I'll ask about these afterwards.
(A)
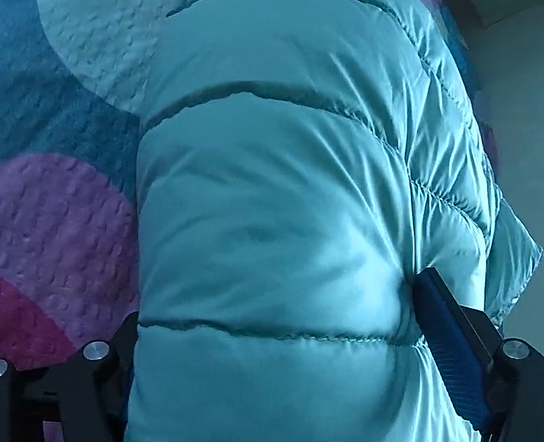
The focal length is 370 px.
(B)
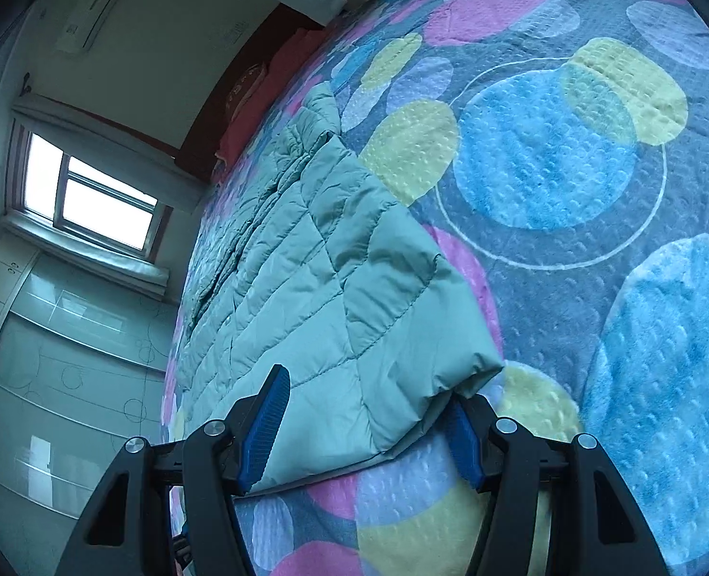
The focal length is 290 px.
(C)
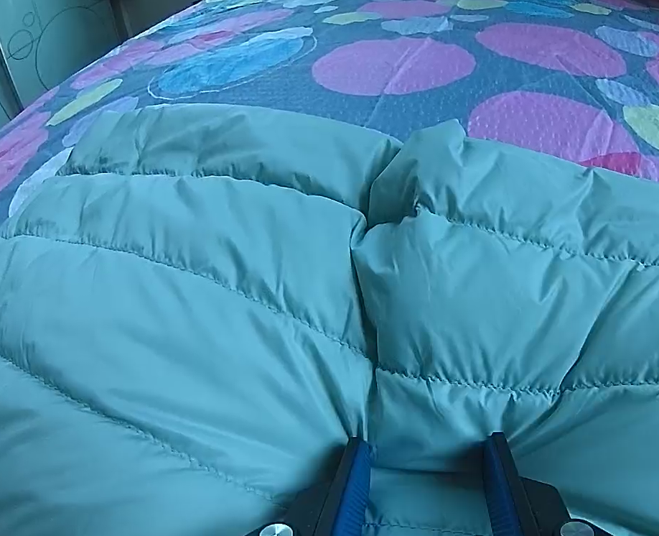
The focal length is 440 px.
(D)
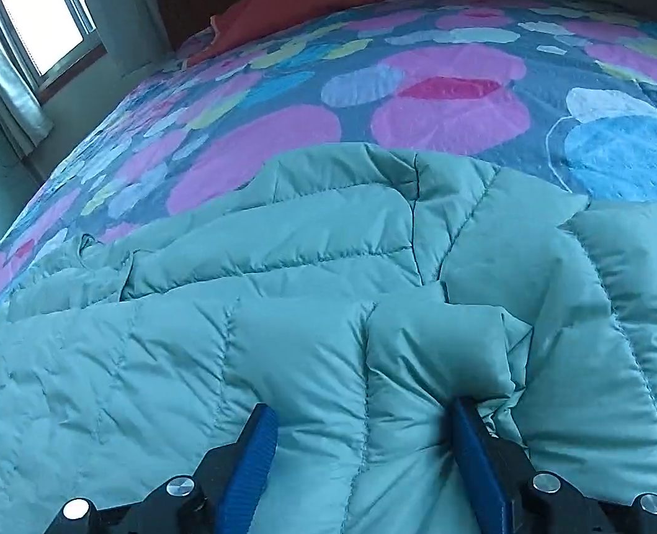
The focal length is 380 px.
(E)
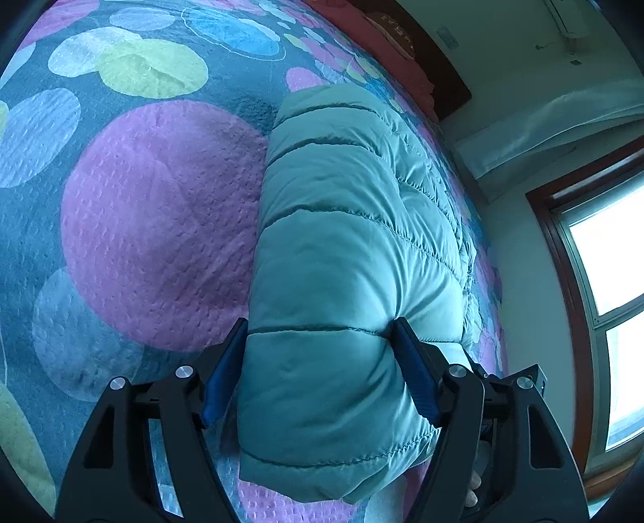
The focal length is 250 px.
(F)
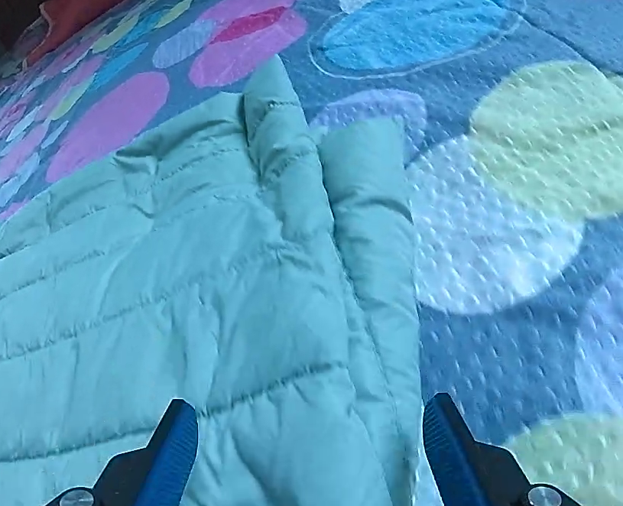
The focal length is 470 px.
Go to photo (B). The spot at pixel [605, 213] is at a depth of 7.9 centimetres.
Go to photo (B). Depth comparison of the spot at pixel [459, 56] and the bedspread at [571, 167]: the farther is the spot at pixel [459, 56].
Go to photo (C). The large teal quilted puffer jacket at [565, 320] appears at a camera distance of 11.3 centimetres.
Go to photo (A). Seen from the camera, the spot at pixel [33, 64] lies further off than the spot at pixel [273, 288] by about 2.7 centimetres.
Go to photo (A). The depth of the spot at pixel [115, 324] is 12.1 centimetres.
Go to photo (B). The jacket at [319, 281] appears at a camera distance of 19.2 centimetres.
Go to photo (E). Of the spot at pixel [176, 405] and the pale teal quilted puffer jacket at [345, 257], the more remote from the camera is the pale teal quilted puffer jacket at [345, 257].
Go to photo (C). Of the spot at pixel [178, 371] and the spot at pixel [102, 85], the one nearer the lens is the spot at pixel [178, 371].
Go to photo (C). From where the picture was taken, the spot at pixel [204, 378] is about 11.7 centimetres away.
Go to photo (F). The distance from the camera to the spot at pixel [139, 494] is 7.4 centimetres.
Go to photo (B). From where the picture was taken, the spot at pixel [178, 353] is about 64.2 centimetres away.
